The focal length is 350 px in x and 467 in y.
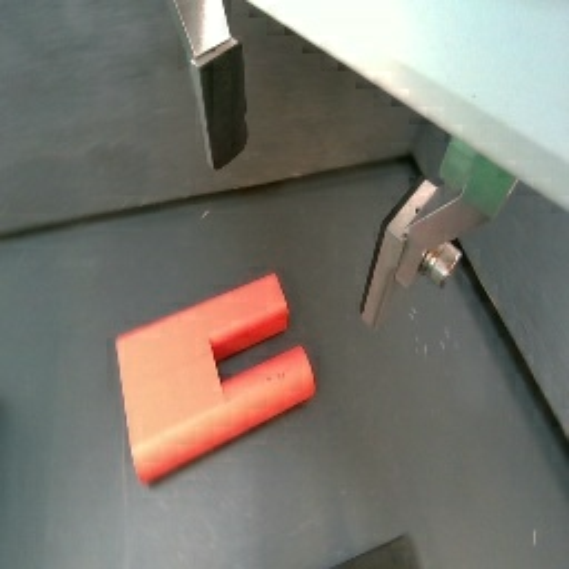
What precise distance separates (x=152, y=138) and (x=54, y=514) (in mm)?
190

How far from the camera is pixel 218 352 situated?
0.209 m

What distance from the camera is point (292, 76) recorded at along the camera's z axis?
0.270 meters

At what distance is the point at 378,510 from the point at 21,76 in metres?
0.307

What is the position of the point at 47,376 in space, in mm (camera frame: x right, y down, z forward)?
(-142, 43, 212)

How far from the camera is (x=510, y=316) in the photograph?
0.231 metres

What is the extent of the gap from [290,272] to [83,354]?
0.143m

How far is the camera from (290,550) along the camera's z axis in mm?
179

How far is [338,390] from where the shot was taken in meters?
0.218

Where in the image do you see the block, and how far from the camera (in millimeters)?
[205,378], 191 millimeters

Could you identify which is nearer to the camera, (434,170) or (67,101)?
(67,101)

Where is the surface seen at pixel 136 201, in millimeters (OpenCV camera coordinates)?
(-108, -48, 263)

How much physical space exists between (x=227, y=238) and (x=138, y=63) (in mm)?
113

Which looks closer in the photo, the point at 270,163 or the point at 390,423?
the point at 390,423

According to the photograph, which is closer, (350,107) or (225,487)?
(225,487)

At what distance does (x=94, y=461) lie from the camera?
19.3 centimetres

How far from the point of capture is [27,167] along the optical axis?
244 mm

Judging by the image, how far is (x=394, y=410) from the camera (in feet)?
0.702
